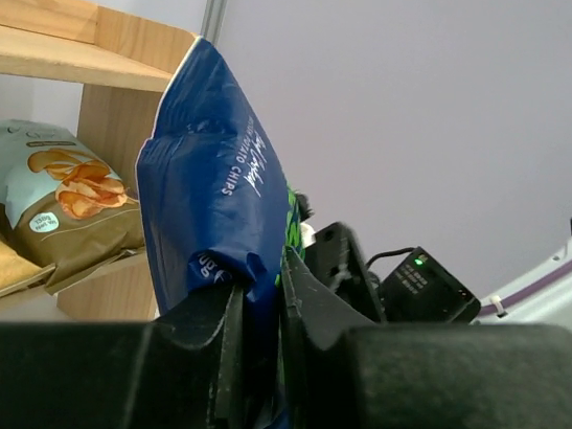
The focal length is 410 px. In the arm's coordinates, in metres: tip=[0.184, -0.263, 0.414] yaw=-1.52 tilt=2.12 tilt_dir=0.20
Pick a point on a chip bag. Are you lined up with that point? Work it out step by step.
Chip bag: pixel (214, 189)
Where the gripper would land if lowered vertically: (268, 256)
Error right in the picture ≈ -0.022 m
Error up in the picture ≈ -0.027 m, ignoring height (the point only appears above the landing spot because of the viewpoint)
Picture right, in the arm's axes = (cos(yaw), sin(yaw)) = (cos(-1.52), sin(-1.52)) = (0.051, -0.999)
Picture up, in the arm's axes = (-sin(yaw), cos(yaw)) = (0.999, 0.051)
Move = error right × picture right + error up × picture up = -0.022 × (0.051, -0.999) + (-0.027) × (0.999, 0.051) = (-0.028, 0.021) m
New position = tip + move = (0.184, -0.263) + (-0.028, 0.021) = (0.156, -0.242) m
Distance to move = √((-0.028)² + 0.021²) = 0.035 m
Lined up (within 0.02 m)? 0.035 ≥ 0.02, so no
